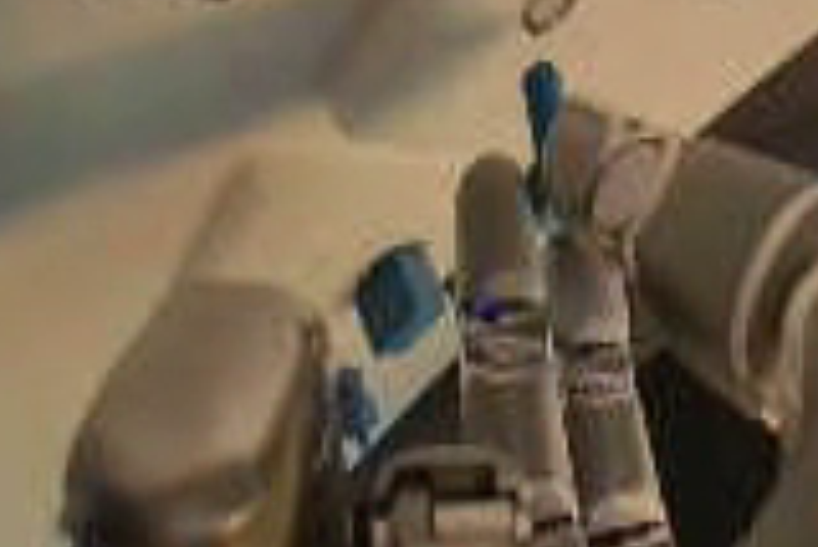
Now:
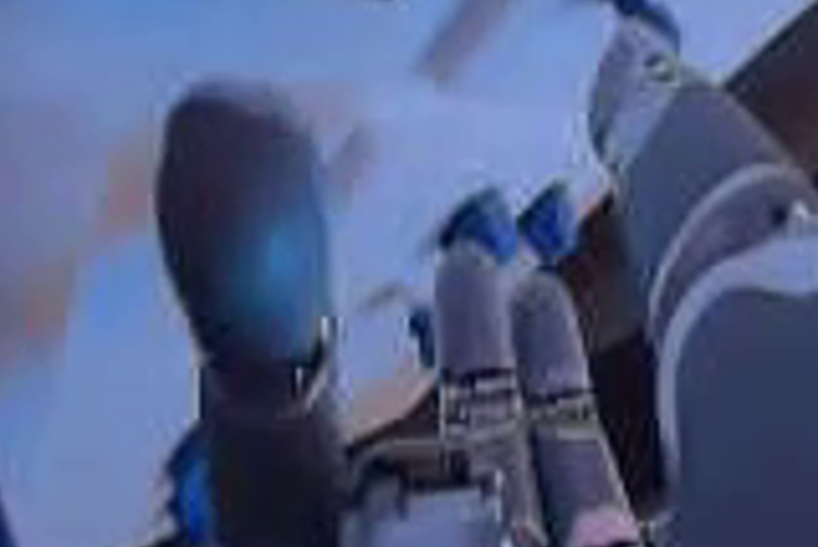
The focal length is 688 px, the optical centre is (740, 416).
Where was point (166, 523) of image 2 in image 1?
out of view
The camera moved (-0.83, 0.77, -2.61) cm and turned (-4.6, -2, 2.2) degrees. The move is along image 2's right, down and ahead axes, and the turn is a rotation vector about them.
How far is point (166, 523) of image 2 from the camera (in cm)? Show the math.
Same point in image 1: out of view, so can't triangulate
Depth by eye ~ 22.7 cm
